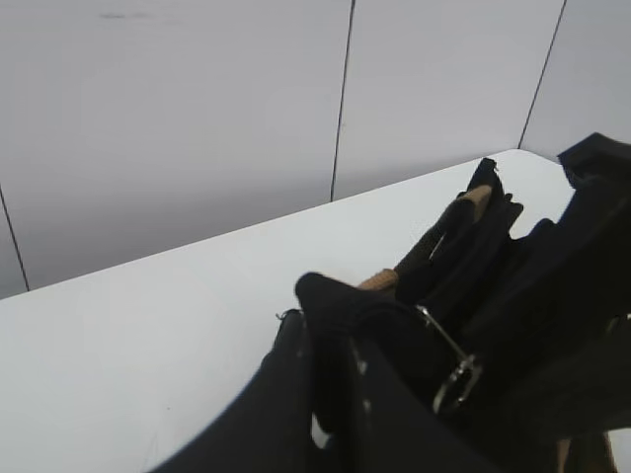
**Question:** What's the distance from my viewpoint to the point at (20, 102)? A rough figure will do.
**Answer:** Around 40cm.

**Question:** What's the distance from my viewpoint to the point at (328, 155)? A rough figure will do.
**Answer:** Around 61cm.

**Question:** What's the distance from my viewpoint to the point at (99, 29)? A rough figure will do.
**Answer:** Around 41cm.

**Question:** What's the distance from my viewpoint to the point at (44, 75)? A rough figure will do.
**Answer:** Around 40cm.

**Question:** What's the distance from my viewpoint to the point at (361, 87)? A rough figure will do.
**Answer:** Around 59cm.

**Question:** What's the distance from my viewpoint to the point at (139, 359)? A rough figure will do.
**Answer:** Around 38cm.

